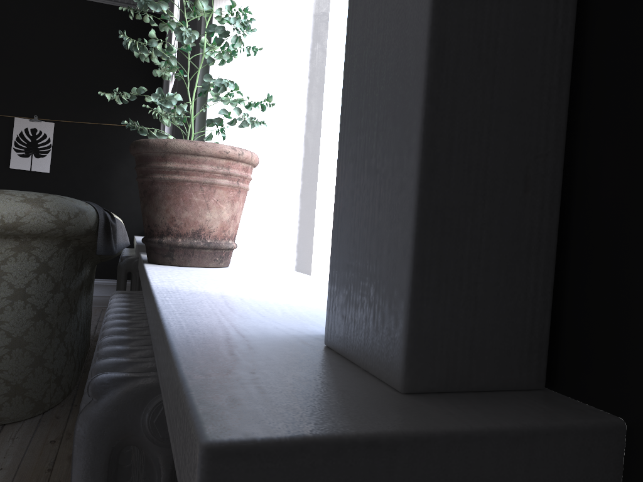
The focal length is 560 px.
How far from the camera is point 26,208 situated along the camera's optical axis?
2.49 m

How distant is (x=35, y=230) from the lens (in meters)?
2.56

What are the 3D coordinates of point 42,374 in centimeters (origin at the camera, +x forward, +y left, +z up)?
(285, 143, -63)

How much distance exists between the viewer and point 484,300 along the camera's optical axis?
1.43ft

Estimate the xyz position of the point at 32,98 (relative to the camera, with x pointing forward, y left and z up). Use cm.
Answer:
(624, 324, 172)

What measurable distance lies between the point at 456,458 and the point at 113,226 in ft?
9.76

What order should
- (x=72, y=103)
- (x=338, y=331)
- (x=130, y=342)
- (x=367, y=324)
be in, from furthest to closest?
(x=72, y=103)
(x=130, y=342)
(x=338, y=331)
(x=367, y=324)

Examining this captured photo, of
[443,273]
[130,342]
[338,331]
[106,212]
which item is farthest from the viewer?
[106,212]

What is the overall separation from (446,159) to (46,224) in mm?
2555

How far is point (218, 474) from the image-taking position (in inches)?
11.7

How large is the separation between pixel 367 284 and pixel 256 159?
3.94ft

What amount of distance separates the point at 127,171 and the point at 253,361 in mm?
6601

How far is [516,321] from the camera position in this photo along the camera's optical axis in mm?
448

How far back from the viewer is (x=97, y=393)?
0.75m

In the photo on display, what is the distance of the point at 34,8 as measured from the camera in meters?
6.20

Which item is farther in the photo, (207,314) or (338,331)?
(207,314)

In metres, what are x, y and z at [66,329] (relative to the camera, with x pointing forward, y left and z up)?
(3.06, 1.40, -0.42)

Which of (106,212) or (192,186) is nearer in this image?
(192,186)

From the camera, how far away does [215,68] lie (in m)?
1.93

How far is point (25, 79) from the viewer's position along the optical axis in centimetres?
621

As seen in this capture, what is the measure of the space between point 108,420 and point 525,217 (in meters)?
0.59

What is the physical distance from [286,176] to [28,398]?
180 centimetres
